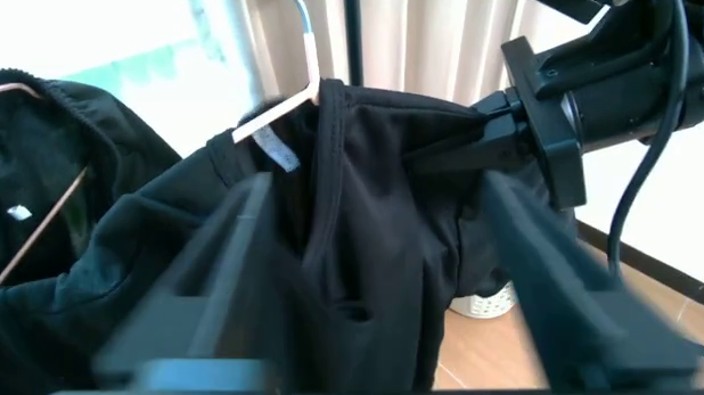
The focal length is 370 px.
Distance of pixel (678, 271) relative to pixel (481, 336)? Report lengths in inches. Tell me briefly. Pixel (481, 336) and pixel (678, 271) sit about 27.7in from each other.
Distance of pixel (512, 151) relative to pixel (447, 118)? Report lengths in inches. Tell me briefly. Pixel (447, 118) and pixel (512, 151) sit about 1.9in from each other.
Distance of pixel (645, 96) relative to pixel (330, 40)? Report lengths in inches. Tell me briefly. Pixel (330, 40) and pixel (645, 96) sit about 21.1in from each other.
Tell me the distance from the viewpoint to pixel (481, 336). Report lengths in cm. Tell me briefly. In this image, the depth of pixel (481, 336) is roughly 124.4cm.
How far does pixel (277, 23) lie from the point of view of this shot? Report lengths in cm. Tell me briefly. Pixel (277, 23) is at a depth of 58.0cm.
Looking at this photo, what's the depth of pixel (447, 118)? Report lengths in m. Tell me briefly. The distance between the lens and pixel (447, 118) is 0.207m.
